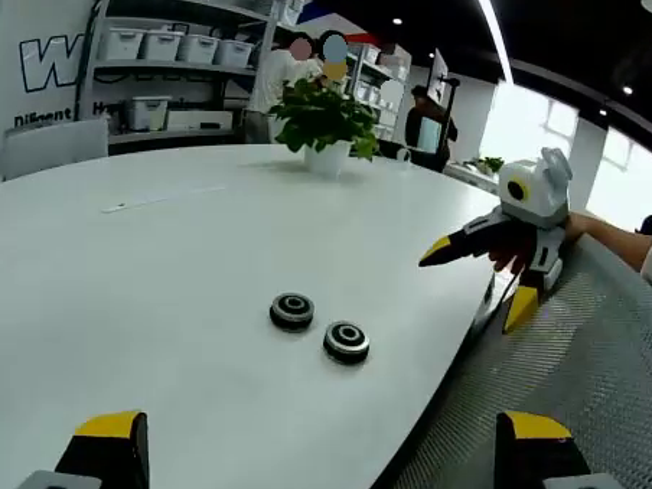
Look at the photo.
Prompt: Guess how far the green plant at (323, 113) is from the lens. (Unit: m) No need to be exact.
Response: 0.86 metres

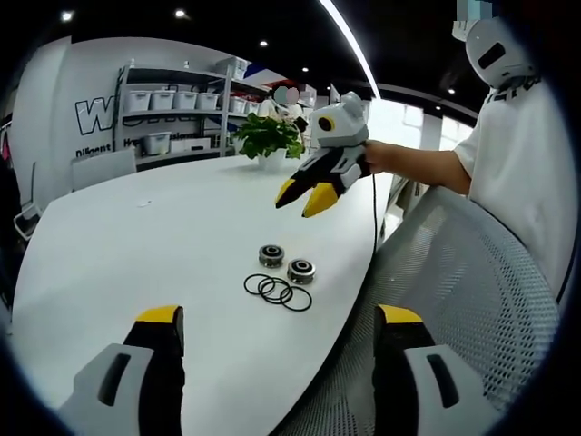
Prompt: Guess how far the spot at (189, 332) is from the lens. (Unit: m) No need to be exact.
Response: 0.17 metres

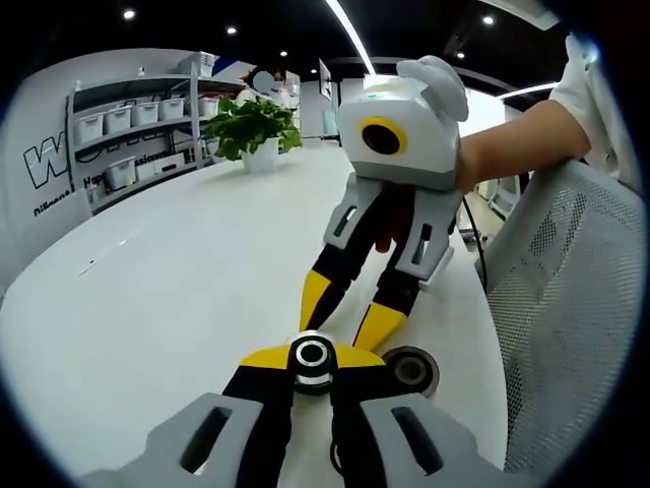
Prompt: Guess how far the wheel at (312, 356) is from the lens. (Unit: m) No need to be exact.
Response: 0.12 metres

